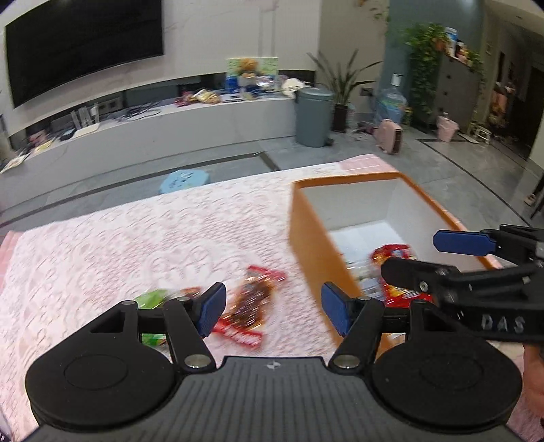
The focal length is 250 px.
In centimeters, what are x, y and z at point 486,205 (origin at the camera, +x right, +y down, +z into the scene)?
(147.8, -15.3, 128.6)

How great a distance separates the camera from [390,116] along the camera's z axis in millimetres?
2043

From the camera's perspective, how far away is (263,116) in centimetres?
164.4

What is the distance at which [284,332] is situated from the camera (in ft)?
1.02

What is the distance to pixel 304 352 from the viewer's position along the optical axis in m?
0.29

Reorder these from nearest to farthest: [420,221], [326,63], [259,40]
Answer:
[420,221] → [259,40] → [326,63]

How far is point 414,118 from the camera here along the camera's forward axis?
2270 mm

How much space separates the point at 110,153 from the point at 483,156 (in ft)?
11.40

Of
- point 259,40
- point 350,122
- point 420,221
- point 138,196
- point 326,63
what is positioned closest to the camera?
point 420,221

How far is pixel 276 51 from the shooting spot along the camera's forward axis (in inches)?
62.34

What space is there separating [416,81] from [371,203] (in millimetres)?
2515

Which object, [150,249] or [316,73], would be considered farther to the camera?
[316,73]

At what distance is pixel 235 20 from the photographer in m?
1.32

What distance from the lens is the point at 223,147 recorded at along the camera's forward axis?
168.7 centimetres

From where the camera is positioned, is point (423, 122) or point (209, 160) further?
point (423, 122)

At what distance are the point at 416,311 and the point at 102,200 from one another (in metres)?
1.57

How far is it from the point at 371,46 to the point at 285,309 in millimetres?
2417

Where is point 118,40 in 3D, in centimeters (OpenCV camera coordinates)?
(-97.0, -117.8, 103.6)

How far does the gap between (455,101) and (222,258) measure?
3085 millimetres

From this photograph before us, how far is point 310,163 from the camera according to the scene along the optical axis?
154.0 centimetres

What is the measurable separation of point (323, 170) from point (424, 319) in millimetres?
578

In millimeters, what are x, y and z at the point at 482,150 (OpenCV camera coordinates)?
(2528, -937, 2173)
